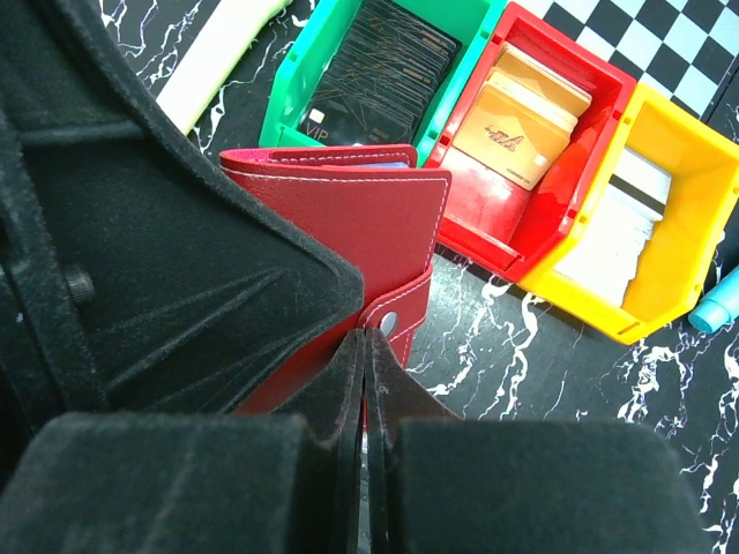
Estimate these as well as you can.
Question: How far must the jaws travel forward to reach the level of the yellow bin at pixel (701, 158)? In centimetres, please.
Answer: 24.9 centimetres

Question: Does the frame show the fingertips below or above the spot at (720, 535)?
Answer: Above

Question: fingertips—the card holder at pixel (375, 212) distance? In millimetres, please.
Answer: 43 millimetres

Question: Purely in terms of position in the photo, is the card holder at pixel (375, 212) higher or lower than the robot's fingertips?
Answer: Higher

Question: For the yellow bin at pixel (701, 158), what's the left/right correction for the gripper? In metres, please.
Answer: Right: 0.286 metres

